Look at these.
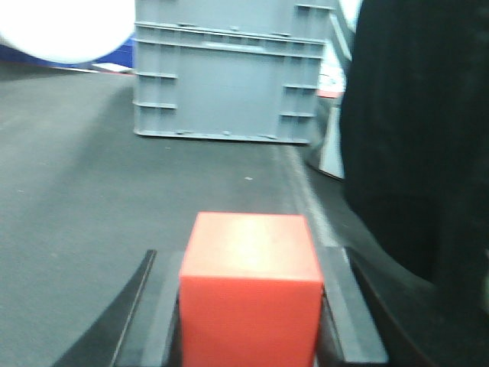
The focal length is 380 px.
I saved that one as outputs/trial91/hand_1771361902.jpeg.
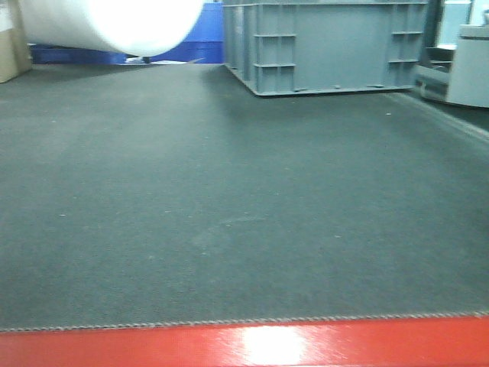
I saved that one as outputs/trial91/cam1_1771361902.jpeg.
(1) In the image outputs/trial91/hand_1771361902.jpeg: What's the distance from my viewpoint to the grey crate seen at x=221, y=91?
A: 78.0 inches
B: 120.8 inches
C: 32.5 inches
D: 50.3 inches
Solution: C
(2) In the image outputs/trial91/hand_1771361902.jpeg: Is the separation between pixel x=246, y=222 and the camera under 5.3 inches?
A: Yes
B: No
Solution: A
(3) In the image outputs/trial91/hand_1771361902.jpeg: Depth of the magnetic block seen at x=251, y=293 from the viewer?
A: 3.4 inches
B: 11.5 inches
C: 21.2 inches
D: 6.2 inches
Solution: A
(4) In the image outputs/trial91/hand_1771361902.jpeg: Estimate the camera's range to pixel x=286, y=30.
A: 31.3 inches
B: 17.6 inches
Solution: A
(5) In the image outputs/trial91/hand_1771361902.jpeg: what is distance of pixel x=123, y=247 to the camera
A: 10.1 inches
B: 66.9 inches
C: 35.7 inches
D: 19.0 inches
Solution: D
